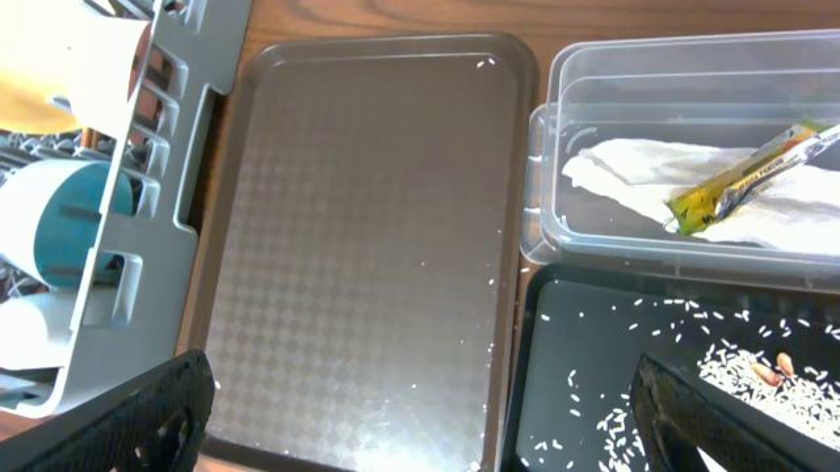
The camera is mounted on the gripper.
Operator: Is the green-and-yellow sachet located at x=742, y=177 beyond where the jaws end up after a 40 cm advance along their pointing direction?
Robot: Nope.
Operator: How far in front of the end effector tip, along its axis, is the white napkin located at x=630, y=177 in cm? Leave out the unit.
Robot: 24.1
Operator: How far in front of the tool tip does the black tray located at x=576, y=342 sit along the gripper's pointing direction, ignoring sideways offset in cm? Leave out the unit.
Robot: 19.6
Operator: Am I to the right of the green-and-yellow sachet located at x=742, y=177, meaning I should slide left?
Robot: Nope.
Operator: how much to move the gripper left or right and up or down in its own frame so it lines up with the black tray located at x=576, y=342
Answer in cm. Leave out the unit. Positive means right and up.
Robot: (12.4, -14.4)
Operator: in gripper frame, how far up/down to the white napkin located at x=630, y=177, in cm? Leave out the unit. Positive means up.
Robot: -2.4
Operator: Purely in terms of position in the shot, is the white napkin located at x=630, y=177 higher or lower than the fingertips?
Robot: Higher.
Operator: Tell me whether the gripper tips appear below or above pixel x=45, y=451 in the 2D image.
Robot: Above.
